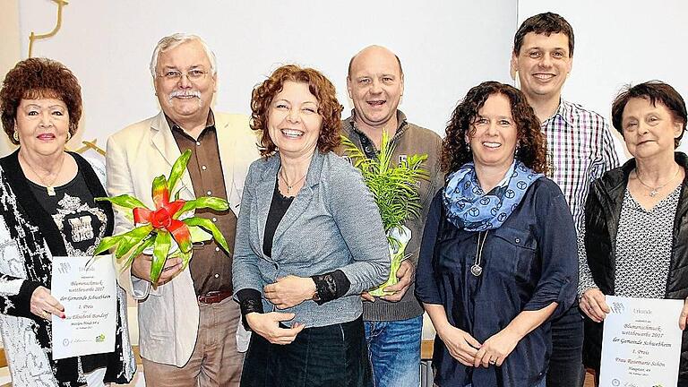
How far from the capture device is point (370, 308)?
2.74 meters

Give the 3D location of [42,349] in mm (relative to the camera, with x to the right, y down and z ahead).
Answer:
(-1064, 552, 2406)

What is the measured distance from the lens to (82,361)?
2447 millimetres

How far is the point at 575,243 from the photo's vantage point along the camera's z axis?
2258 mm

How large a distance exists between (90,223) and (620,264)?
1.92 metres

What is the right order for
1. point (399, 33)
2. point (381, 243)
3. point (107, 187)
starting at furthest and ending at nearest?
1. point (399, 33)
2. point (107, 187)
3. point (381, 243)

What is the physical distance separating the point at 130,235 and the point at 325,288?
69 cm

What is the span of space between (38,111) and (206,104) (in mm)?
612

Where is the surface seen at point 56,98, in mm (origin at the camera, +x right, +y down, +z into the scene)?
(-1048, -345, 2490)

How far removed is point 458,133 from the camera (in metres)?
2.47

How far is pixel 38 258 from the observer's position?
2379mm

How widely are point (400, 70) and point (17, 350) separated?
72.7 inches

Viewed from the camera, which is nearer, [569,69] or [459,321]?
[459,321]

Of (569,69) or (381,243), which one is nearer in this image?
(381,243)

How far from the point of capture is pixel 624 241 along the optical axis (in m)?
2.44

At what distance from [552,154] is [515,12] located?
1.86 m

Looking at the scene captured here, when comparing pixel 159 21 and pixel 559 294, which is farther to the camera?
pixel 159 21

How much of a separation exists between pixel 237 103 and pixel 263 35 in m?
0.48

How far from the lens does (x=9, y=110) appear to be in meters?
2.47

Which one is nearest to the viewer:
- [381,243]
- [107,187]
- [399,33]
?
[381,243]

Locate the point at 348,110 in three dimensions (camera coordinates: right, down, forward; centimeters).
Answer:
(3, -54, 446)

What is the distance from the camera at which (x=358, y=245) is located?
218cm

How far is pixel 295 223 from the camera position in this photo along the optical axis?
2.19m
